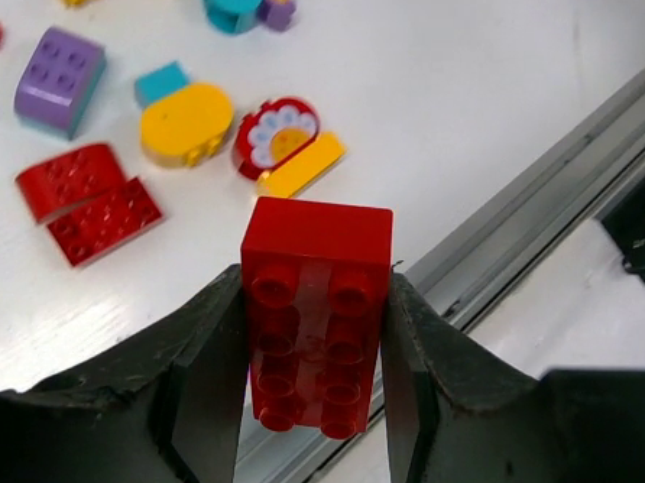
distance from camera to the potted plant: Potted plant not found.
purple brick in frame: True.
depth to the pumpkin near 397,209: Can't see any pumpkin.
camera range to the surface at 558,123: 500 millimetres.
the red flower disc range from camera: 385 millimetres.
